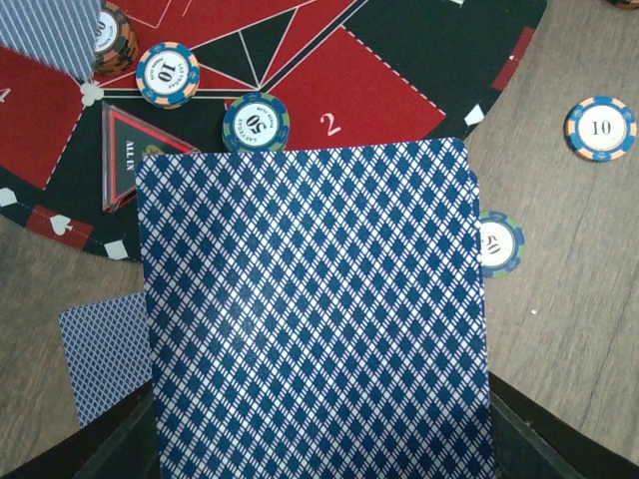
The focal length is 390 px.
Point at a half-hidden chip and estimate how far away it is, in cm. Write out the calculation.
Location: (499, 242)
Edge pixels: (500, 213), (504, 273)
Apparent size = sqrt((504 - 500)^2 + (273 - 213)^2) = 60 px
Actual size: about 3.7 cm
Distance = focal length * actual size / apparent size = 390 * 3.7 / 60 = 24.1 cm
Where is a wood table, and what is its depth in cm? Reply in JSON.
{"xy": [569, 330], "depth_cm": 23.2}
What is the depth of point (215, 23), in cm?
25.2
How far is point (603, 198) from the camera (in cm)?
23.5
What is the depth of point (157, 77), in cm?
24.2
